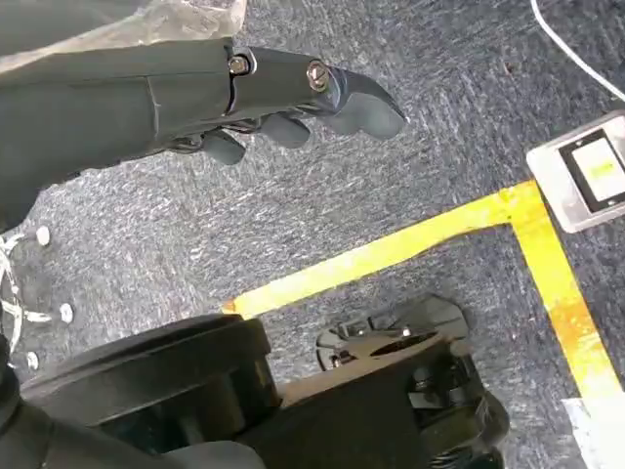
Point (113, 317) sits 87.3 cm from the camera.
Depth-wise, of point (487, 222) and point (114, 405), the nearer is point (114, 405).
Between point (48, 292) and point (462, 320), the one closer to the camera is point (462, 320).
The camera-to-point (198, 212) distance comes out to 77.5 cm.
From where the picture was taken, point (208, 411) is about 14.6 cm away.
